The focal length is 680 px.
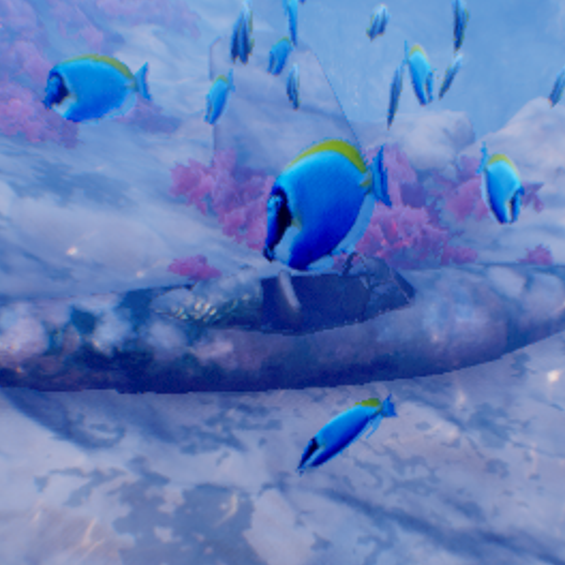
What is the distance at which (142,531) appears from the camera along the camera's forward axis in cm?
502

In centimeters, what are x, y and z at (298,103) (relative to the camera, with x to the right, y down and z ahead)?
(30, -265, 1103)

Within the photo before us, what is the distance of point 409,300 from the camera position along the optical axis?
6.92 m

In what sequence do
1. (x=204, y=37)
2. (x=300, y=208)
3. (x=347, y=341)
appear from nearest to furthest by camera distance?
(x=300, y=208), (x=347, y=341), (x=204, y=37)

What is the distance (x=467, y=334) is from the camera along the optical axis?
7125 mm

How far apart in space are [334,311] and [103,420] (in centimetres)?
284

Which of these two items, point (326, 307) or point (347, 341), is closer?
point (347, 341)

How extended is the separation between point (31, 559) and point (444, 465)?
3.61m

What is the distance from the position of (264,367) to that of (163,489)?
61.1 inches

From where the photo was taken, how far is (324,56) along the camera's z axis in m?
20.6

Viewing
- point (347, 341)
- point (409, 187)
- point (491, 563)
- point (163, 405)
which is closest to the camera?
point (491, 563)

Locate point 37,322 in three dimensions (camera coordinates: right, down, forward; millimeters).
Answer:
(-1960, 366, 5749)

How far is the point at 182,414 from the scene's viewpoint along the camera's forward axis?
6056mm

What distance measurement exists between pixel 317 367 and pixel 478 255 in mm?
3407

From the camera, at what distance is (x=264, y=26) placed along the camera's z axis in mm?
17927

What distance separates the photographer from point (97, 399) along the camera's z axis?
5.97 meters

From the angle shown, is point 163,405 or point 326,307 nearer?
point 163,405

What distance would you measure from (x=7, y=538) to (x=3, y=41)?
10.2 meters

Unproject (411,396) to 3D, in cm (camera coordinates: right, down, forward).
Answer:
(135, 120, 686)

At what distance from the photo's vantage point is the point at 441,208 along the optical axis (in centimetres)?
986

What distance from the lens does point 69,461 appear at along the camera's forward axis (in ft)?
17.6

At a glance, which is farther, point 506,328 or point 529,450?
point 506,328

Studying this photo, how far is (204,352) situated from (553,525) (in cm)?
351
